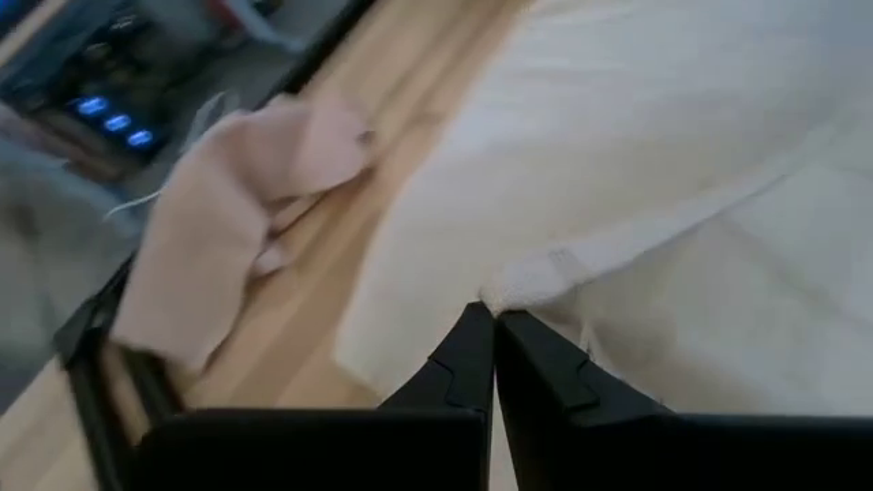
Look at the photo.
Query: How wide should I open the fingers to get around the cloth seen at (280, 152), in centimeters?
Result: 12.6 cm.
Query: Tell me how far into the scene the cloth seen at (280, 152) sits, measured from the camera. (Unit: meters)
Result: 0.398 m.
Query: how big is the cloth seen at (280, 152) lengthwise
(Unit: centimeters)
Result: 28.0 cm.
